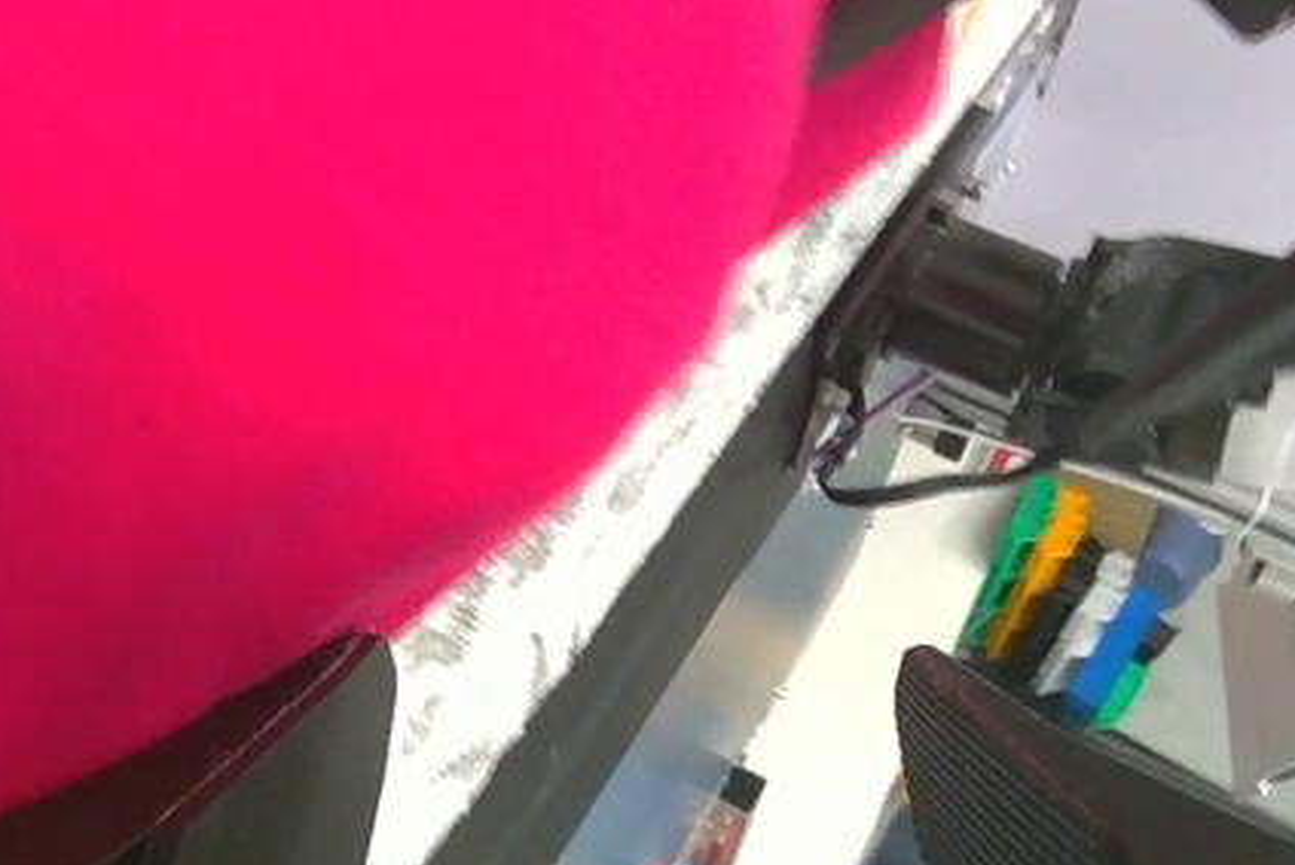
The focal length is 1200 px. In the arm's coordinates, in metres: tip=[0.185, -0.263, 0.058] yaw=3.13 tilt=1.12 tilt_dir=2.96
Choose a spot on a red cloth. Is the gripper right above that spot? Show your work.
Red cloth: at (224, 181)
Spot straight below the gripper: (332, 526)
Error right in the image ~ -0.002 m
Error up in the image ~ 0.066 m
Image right, in the arm's axes = (cos(yaw), sin(yaw)) = (cos(3.13), sin(3.13)) = (-1.000, 0.012)
Image up, in the arm's axes = (-sin(yaw), cos(yaw)) = (-0.012, -1.000)
Move = error right * image right + error up * image up = -0.002 * (-1.000, 0.012) + 0.066 * (-0.012, -1.000) = (0.001, -0.066) m
Goal = tip + move = (0.185, -0.263) + (0.001, -0.066) = (0.186, -0.329) m
Distance to move = sqrt(0.001**2 + (-0.066)**2) = 0.066 m
Lined up (within 0.02 m)? 0.066 >= 0.02, so no
